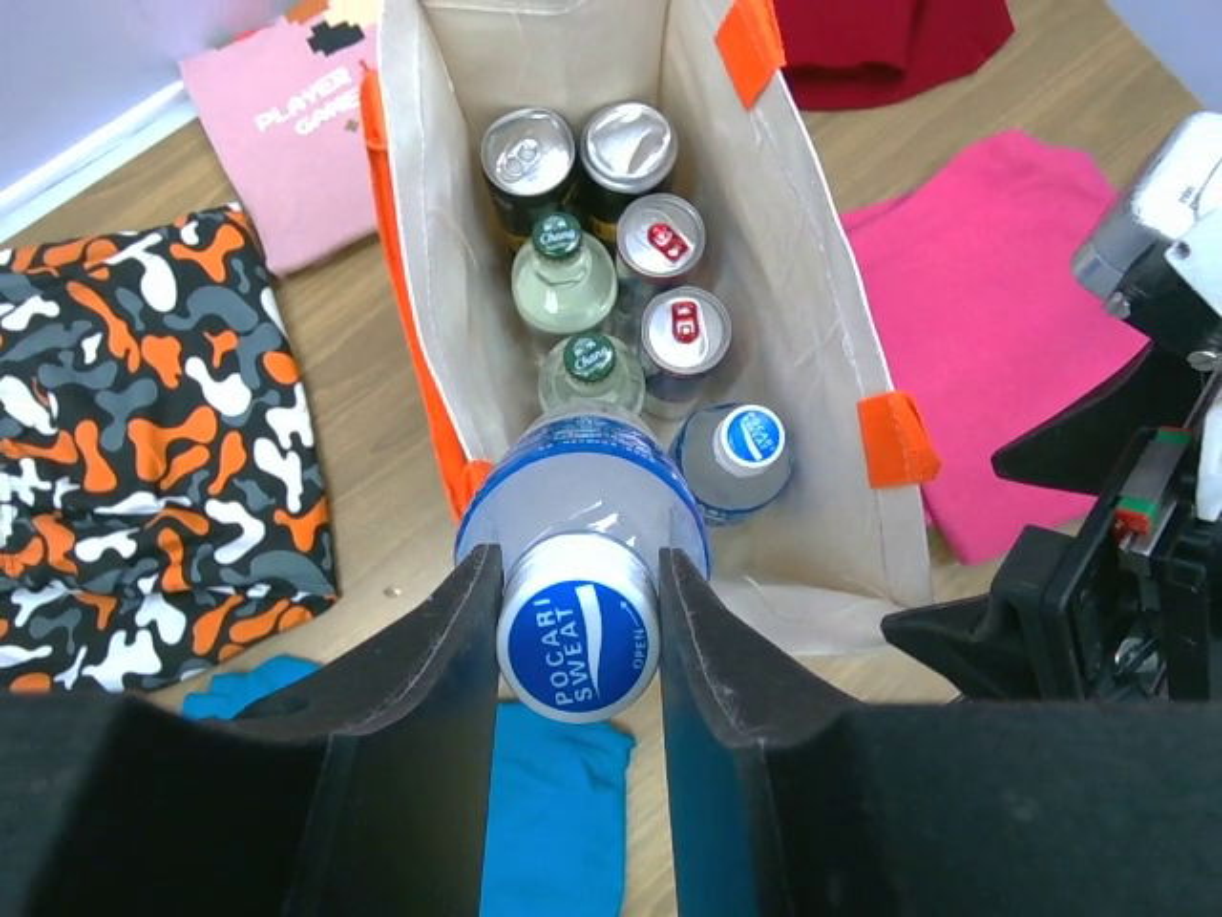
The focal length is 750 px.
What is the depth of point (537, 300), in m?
0.443
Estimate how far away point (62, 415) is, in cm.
51.6
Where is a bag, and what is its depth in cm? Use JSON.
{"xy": [833, 558], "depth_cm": 36.0}
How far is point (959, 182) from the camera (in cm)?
55.9
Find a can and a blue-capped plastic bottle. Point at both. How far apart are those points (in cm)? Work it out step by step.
Can: at (527, 151), depth ≈ 42.8 cm
Blue-capped plastic bottle: at (583, 505), depth ≈ 16.2 cm
Difference across the image ≈ 19.4 cm
Depth difference = 42.8 - 16.2 = 26.6 cm
Distance = √(difference across the image² + depth difference²) = √(19.4² + 26.6²) = 32.9 cm
